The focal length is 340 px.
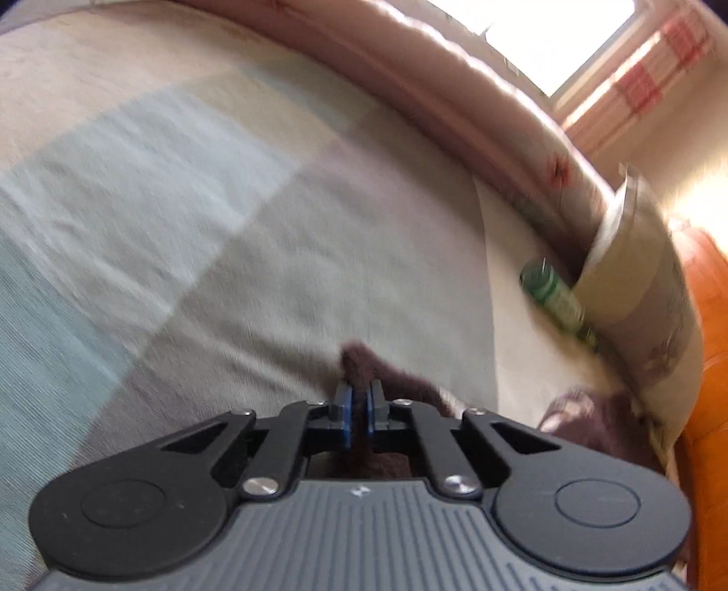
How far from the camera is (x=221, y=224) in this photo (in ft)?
0.655

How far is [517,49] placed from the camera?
158.4cm

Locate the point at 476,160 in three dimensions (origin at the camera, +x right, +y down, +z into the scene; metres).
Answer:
(0.231, -0.290, 0.603)

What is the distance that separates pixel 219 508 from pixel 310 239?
0.206 meters

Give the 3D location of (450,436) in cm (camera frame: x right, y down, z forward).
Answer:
(2.4, 3.4, 8.2)

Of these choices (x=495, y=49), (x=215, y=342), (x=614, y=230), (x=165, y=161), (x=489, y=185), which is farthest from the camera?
(x=495, y=49)

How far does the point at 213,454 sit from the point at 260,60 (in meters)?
0.542

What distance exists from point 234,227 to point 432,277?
0.580ft

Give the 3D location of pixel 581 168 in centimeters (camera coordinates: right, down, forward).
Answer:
(45.6, -28.5, 54.7)

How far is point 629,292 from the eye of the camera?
45.9cm

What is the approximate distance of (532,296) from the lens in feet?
1.404

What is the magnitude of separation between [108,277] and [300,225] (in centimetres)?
14.1

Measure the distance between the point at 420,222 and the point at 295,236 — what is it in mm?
167

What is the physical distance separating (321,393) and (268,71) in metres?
0.456

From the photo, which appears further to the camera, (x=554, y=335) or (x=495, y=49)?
(x=495, y=49)

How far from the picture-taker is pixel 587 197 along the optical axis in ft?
1.819

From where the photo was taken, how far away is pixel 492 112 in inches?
20.15

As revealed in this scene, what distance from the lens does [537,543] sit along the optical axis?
0.041 meters

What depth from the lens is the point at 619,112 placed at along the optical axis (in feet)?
4.730

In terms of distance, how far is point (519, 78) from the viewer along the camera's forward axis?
5.512 feet

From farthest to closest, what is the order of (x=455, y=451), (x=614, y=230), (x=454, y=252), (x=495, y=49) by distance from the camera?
(x=495, y=49)
(x=614, y=230)
(x=454, y=252)
(x=455, y=451)
